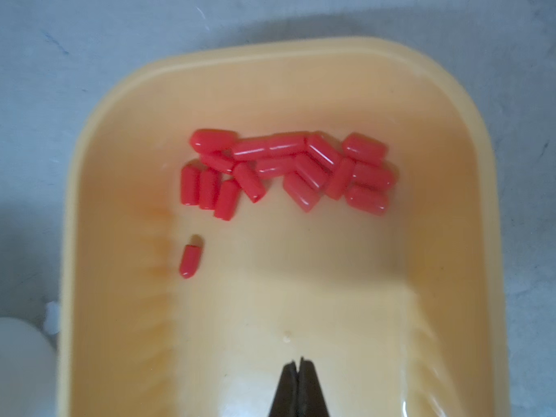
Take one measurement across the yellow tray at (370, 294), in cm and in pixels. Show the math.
Actual size ≈ 16.3 cm
Edges: (63, 253), (500, 253)
Size in pixels = 500 - 63 = 437 px
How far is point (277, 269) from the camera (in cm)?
16.2
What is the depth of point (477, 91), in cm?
15.5
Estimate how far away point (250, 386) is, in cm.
16.1
